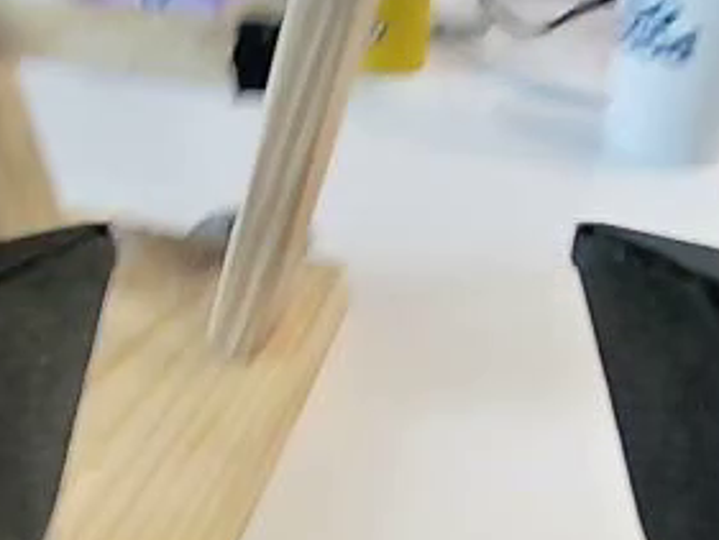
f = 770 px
Q: depth of pixel (75, 295)
(a) 6 centimetres (b) 8 centimetres
A: (b)
Q: Tell me if pixel (75, 305) is nearer to the camera than 6 centimetres.
(a) No (b) Yes
A: (a)
Q: Out of pixel (226, 397) and pixel (651, 26), which is closer in?
(a) pixel (226, 397) (b) pixel (651, 26)
A: (a)
